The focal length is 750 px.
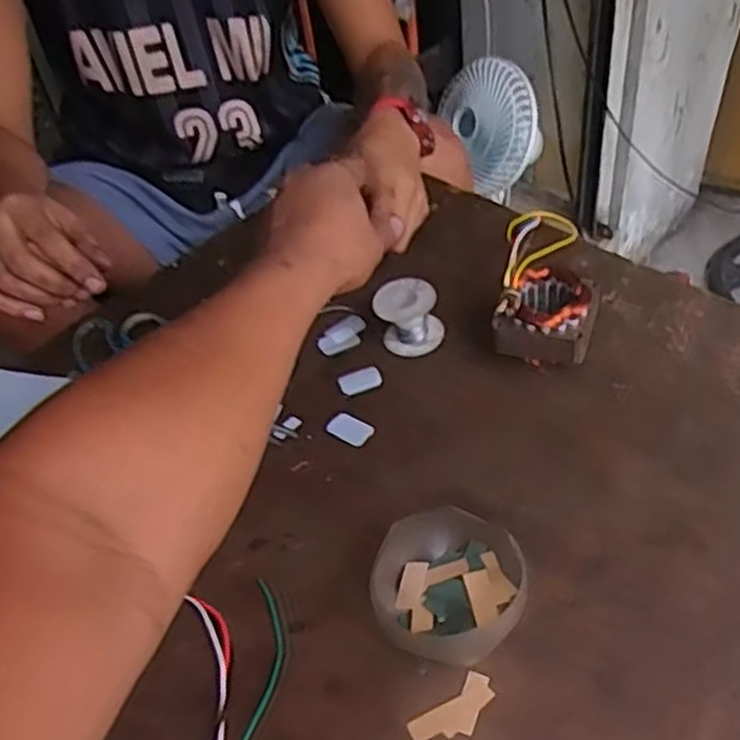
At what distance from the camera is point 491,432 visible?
572mm

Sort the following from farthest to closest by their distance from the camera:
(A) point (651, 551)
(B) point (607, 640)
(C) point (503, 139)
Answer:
(C) point (503, 139)
(A) point (651, 551)
(B) point (607, 640)

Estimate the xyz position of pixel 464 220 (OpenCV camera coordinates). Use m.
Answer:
(0.098, -0.145, 0.779)

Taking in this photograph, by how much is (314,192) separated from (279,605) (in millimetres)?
272

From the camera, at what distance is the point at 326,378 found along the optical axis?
2.074 ft

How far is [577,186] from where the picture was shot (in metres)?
1.528

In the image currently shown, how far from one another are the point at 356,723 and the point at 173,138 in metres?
0.793

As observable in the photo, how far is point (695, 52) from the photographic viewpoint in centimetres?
149.4

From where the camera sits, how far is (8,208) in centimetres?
62.7

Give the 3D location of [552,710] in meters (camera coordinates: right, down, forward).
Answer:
(0.106, 0.199, 0.407)

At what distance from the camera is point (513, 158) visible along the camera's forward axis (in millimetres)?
1381

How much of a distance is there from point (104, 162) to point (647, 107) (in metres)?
0.942

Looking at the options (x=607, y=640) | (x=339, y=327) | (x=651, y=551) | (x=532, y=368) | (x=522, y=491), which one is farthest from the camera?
(x=339, y=327)

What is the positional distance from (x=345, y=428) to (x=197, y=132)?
1.807ft

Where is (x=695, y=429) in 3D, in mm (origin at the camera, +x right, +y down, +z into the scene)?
(248, 45, 548)

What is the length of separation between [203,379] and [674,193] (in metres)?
1.612

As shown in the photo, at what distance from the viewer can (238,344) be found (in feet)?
1.312

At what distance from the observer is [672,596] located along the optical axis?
1.475 ft

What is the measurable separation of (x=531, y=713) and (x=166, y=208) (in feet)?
2.778

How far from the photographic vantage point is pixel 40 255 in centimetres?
63.1

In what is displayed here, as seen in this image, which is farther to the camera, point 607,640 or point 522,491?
point 522,491

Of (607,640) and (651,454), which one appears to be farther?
(651,454)

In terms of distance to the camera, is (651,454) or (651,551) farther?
(651,454)
